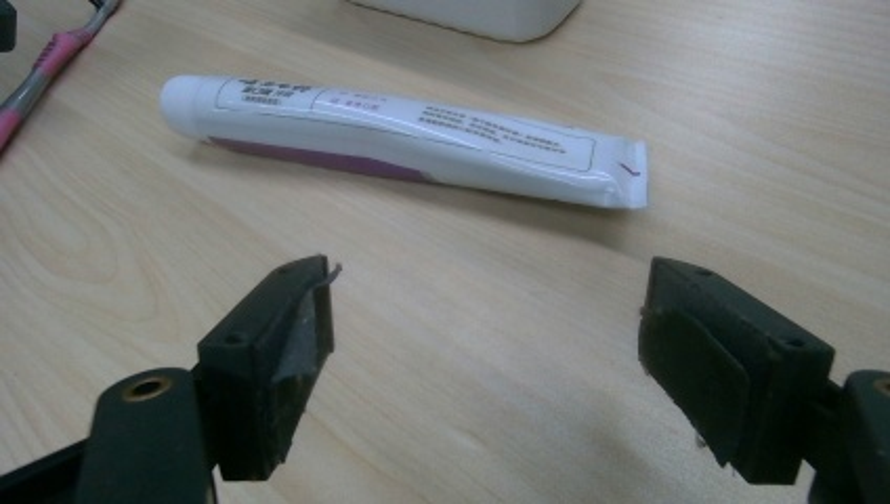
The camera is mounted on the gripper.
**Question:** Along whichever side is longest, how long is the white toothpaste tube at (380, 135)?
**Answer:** 0.196 m

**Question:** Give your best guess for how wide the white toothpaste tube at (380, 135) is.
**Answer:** 0.029 m

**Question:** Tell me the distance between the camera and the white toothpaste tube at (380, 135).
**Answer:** 0.167 m

